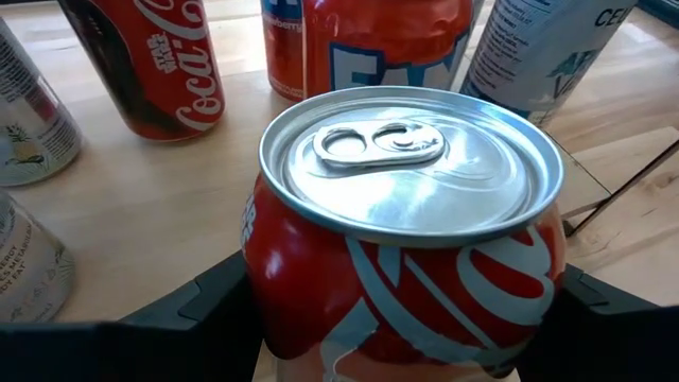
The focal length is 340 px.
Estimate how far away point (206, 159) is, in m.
0.217
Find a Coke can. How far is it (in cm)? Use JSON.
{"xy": [144, 36], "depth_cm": 16.4}
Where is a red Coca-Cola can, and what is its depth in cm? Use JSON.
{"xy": [404, 242], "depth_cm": 6.0}
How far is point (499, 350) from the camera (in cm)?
6.4
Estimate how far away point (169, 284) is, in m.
0.168
